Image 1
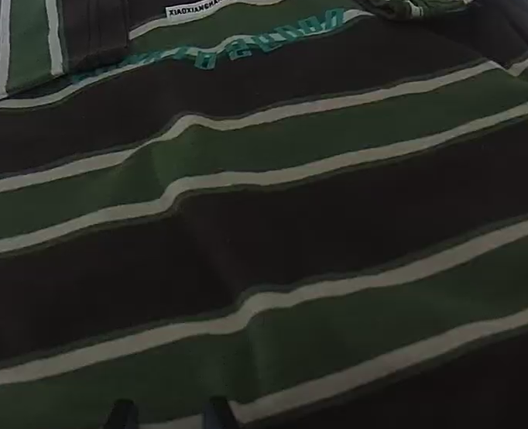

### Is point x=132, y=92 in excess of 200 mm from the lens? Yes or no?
yes

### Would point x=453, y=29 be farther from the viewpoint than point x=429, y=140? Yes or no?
yes

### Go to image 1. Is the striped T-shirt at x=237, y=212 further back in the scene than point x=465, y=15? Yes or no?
no

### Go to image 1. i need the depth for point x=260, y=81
243 mm

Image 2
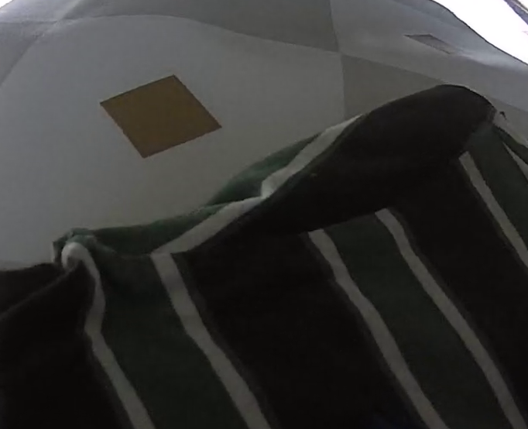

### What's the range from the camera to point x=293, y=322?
160 mm

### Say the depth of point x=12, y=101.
249 mm

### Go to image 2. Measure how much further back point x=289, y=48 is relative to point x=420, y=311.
148 mm

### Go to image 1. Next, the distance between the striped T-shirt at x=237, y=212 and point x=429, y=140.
79 mm

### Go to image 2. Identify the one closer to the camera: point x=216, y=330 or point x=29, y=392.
point x=29, y=392

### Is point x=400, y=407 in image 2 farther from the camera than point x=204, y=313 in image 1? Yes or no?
no

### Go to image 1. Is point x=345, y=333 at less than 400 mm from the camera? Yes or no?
yes

